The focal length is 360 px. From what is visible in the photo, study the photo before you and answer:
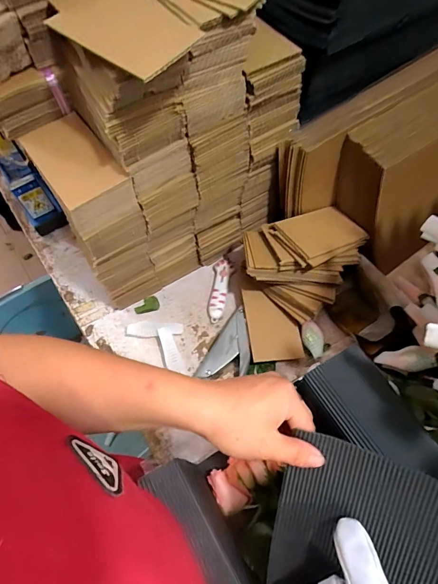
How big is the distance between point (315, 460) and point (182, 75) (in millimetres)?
389

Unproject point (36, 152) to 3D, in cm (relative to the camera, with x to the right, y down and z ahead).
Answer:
(-21.8, -16.7, 43.1)

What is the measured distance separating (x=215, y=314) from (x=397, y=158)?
347 millimetres

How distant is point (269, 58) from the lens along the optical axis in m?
0.419

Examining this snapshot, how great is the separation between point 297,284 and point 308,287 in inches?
0.70

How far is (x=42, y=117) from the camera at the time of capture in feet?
1.512

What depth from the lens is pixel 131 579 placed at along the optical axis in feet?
0.543

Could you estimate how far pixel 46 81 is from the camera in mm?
445

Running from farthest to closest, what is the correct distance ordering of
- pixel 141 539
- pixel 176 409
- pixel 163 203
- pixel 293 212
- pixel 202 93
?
pixel 293 212, pixel 163 203, pixel 202 93, pixel 176 409, pixel 141 539

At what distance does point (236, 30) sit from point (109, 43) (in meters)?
0.163

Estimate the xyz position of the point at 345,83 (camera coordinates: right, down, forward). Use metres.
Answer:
(0.181, -0.300, 0.521)

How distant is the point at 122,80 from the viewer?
33.2 cm

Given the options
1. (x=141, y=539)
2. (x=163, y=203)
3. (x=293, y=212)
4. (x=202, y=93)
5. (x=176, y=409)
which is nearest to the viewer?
(x=141, y=539)

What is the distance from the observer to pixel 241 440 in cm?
27.8

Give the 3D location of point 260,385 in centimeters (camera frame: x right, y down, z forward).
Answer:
(3.3, 7.6, 29.3)

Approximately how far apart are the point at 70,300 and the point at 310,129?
47.3 centimetres

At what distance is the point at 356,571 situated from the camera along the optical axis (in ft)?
0.855

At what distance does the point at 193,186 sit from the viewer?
485 millimetres

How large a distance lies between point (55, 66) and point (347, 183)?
427 millimetres

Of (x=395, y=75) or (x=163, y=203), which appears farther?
(x=395, y=75)

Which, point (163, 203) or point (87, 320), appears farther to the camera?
point (87, 320)

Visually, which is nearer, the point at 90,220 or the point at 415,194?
the point at 90,220

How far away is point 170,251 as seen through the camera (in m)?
0.573
